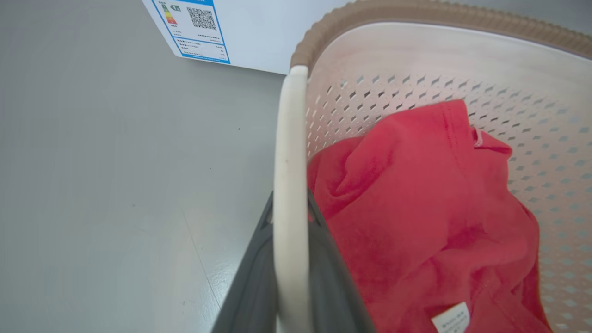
> The point at (417,195) is how far from the camera?
A. 18 centimetres
B. 12 centimetres
C. 8 centimetres
A. 18 centimetres
> depth of the point at (498,156)
A. 33 centimetres
B. 7 centimetres
C. 19 centimetres
D. 11 centimetres
C. 19 centimetres
> Tell me the distance from the viewpoint to the point at (426,119).
A. 19 centimetres
B. 39 centimetres
C. 79 centimetres
D. 10 centimetres
A. 19 centimetres
> Camera distance of the point at (435,86)?
A. 18 centimetres
B. 32 centimetres
A. 18 centimetres
> If you stretched a string from the point at (498,156) straight to the point at (380,74), how long would it be?
A. 13 centimetres
B. 43 centimetres
C. 23 centimetres
A. 13 centimetres
> How far from the camera would you say the point at (437,132) is?
A. 19 centimetres
B. 39 centimetres
A. 19 centimetres
